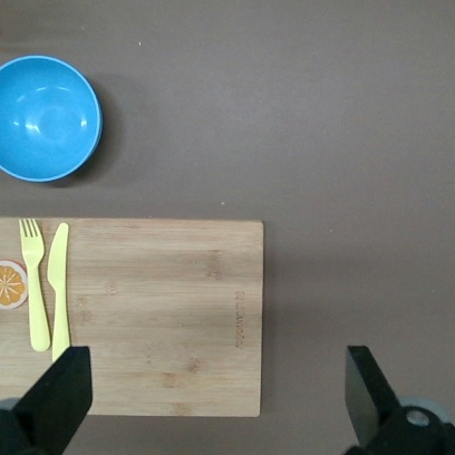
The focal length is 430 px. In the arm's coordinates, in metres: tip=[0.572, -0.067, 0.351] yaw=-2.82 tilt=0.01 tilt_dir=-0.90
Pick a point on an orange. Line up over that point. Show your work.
Orange: pixel (3, 281)
Where the gripper would land: (239, 222)
Error right in the picture ≈ -0.277 m
Error up in the picture ≈ -0.062 m
Picture right, in the arm's axes = (cos(yaw), sin(yaw)) = (cos(-2.82), sin(-2.82)) = (-0.949, -0.316)
Picture up, in the arm's axes = (-sin(yaw), cos(yaw)) = (0.316, -0.949)
Move = error right · picture right + error up · picture up = -0.277 · (-0.949, -0.316) + (-0.062) · (0.316, -0.949) = (0.243, 0.146) m
Goal = tip + move = (0.572, -0.067) + (0.243, 0.146) = (0.815, 0.079) m
Length of the move = √(0.243² + 0.146²) = 0.283 m
Lined up before the move (within 0.02 m)? 0.283 ≥ 0.02, so no
